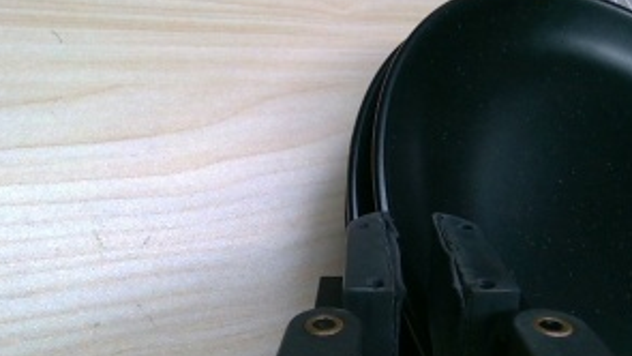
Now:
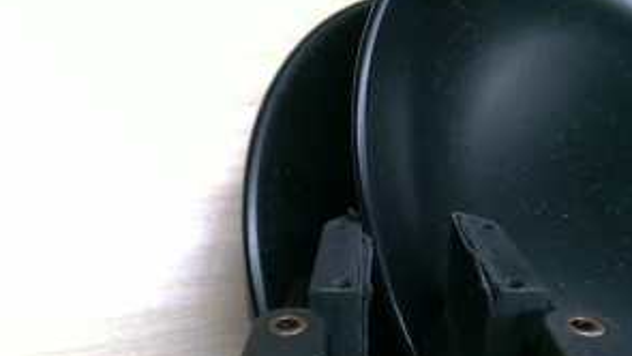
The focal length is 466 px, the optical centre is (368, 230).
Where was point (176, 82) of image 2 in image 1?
[268, 123]
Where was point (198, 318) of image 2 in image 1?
hidden
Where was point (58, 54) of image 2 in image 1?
[171, 111]
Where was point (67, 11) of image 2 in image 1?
[171, 71]
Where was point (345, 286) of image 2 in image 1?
on the gripper
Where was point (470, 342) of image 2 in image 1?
on the gripper
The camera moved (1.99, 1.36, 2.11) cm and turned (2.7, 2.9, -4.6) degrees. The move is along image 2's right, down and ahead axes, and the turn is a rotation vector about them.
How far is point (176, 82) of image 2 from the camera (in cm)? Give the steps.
In image 1: (268, 123)
Lens distortion: small
Corrected for the turn = (268, 123) rotated by (-2.7, -2.9, 4.6) degrees = (252, 136)
Shift in x = 252 − 176 = 76 px
Pixels from centre = 252 − 368 = -116 px
Depth = (focal length × move right − pixels from centre × move ahead) ÷ shift = (466 × 1.99 − (-116) × 2.11) ÷ 76 = (927.34 − (-244.76)) ÷ 76 = 1172.1 ÷ 76 = 15.4 cm
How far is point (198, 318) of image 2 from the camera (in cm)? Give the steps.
In image 1: hidden, so can't triangulate
Depth by eye ≈ 12.5 cm
